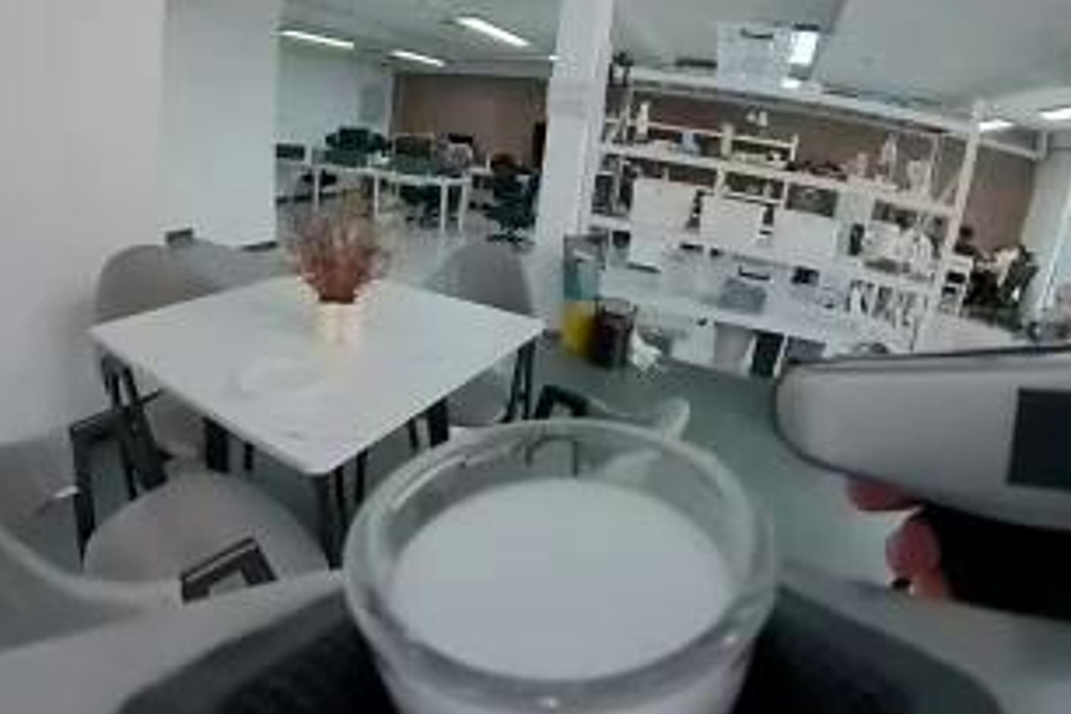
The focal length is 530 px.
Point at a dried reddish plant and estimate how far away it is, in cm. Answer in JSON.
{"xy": [334, 246], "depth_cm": 89.1}
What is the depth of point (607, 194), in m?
3.035
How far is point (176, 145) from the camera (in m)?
3.873
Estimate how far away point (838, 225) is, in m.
2.419
